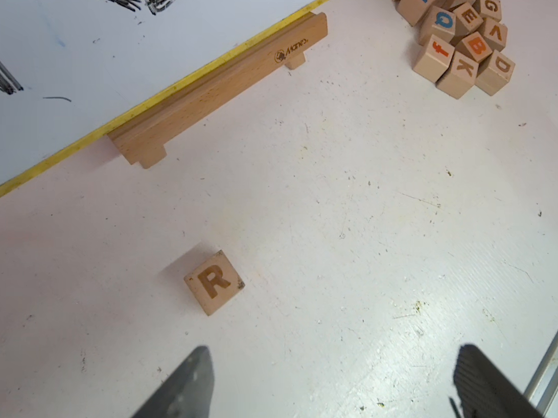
Input: Give me the range from the camera to the wooden stand located at (225,94). Tell me briefly.
Output: That's 26.3 centimetres.
Input: Say how far pixel (422,355) is from the wooden stand located at (225,94). Tell me briefly.
Output: 25.6 centimetres
Input: I'd like the distance from the camera to pixel (6,55). Tell me briefly.
Output: Looks like 19.1 centimetres.
Input: Estimate how far from the lens pixel (422,355) is. Tell me briefly.
Output: Pixel (422,355) sits about 28.6 centimetres away.
Input: how far away is pixel (128,384) from the camera in this shot
Tell me briefly.
Output: That's 26.2 centimetres.
Input: How far off is pixel (64,390) from whoever took this picture? Tell me briefly.
Output: Roughly 25.7 centimetres from the viewpoint.
